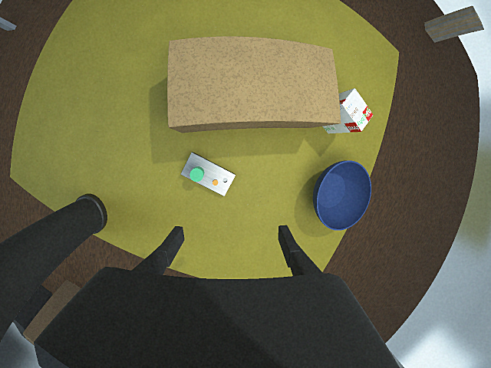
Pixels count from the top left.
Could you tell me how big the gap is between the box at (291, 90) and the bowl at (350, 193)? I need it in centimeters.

around 7.6 cm

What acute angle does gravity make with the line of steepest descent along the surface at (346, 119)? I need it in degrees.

around 0°

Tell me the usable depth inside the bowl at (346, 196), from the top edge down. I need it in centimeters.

around 5.8 cm

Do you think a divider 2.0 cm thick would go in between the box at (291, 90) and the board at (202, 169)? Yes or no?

yes

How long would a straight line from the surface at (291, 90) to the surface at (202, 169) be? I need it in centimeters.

around 19.9 cm

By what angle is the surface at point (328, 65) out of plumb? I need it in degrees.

around 90°

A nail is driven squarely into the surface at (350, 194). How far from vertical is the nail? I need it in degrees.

around 51°

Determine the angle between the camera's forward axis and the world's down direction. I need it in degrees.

around 15°

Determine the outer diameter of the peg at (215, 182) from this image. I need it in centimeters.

around 1.0 cm

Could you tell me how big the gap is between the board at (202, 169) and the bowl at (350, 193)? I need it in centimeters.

around 15.4 cm

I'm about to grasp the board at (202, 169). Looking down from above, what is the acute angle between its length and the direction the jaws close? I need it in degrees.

around 30°

